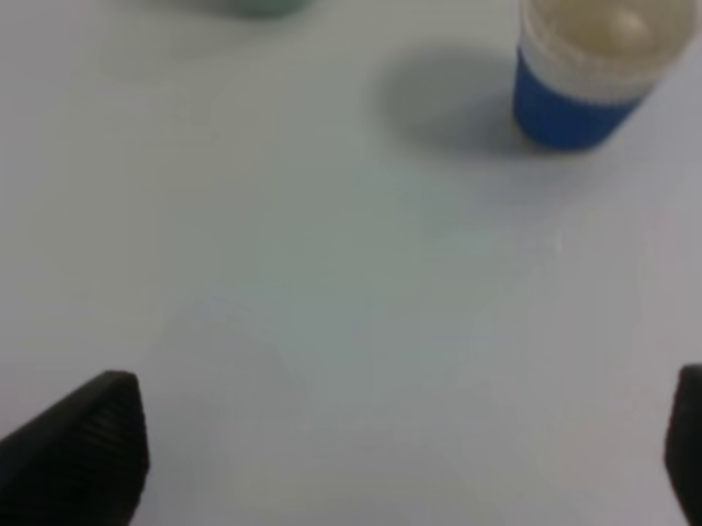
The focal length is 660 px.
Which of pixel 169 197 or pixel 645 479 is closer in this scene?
pixel 645 479

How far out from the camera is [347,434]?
27.0 centimetres

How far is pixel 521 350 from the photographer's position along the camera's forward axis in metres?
0.281

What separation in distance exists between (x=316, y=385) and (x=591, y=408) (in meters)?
0.112

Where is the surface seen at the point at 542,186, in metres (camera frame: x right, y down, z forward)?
(0.086, -0.037, 0.311)

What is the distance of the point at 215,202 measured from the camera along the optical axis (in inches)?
12.41

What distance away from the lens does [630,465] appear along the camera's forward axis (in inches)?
10.29

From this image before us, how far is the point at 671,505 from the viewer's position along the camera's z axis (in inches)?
10.04

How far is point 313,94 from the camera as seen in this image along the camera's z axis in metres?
0.338

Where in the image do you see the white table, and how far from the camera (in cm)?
(330, 274), 29.8 cm

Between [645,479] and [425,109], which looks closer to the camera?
[645,479]

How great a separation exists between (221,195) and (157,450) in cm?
11.9

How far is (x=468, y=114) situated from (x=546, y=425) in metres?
0.153

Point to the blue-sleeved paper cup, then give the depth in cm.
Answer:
[592, 77], 23.3 cm

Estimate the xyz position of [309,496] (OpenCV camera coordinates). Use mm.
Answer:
(-18, 90, 261)

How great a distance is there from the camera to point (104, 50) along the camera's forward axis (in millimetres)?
355

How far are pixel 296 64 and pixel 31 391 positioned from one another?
0.200 m

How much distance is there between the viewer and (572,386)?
274 mm
